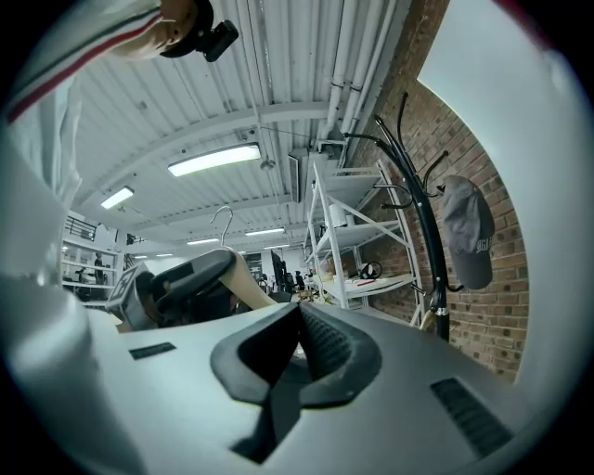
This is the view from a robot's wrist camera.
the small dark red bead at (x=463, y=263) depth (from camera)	not in the image
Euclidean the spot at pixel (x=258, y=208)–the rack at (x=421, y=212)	3.27m
